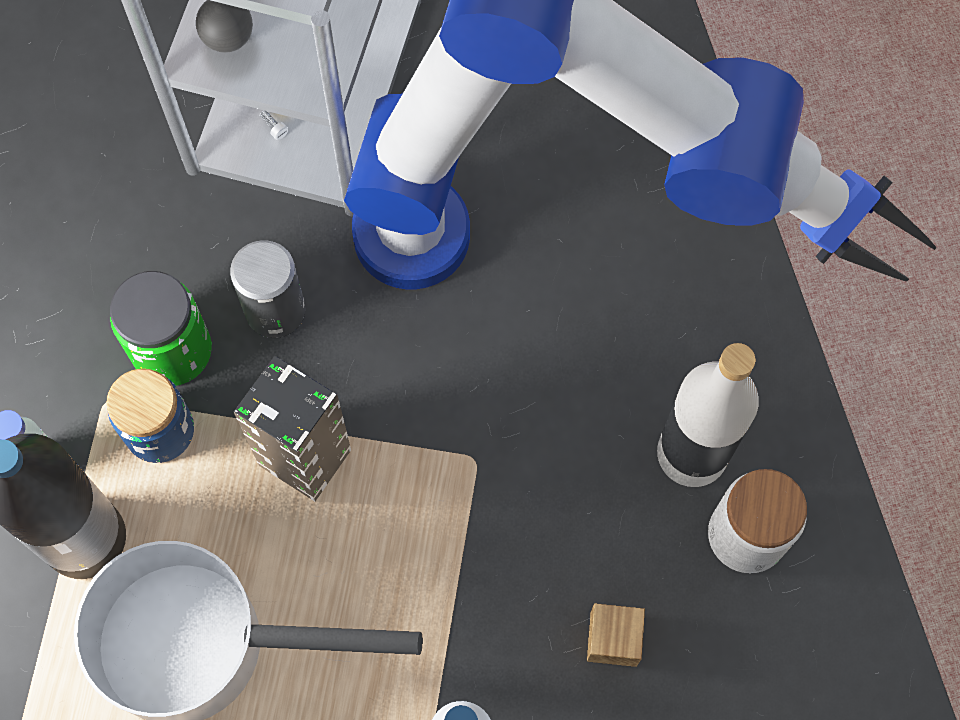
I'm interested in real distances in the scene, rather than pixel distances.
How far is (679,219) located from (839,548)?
1.331 ft

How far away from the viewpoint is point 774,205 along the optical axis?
1.316m

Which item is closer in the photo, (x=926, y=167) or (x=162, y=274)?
(x=162, y=274)

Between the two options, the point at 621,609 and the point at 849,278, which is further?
the point at 849,278

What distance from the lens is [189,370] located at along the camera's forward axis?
65.87 inches

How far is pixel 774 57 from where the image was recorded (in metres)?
2.840

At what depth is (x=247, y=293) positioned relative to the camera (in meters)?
1.609

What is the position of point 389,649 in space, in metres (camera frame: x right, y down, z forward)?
(-0.086, 0.274, 1.493)

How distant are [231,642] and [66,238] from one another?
496mm

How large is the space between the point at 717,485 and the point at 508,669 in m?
0.295

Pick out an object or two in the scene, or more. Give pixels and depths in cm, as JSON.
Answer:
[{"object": "jar", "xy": [150, 415], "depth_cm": 157.9}]

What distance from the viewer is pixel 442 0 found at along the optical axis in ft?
6.114

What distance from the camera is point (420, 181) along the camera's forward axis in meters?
1.534

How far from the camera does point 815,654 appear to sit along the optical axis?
5.288ft

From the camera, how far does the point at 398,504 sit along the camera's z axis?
1659mm

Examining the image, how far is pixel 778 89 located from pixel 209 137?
2.387 ft

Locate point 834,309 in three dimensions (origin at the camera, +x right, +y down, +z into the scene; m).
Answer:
(0.603, -0.086, 2.679)

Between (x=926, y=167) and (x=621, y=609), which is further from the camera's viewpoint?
(x=926, y=167)
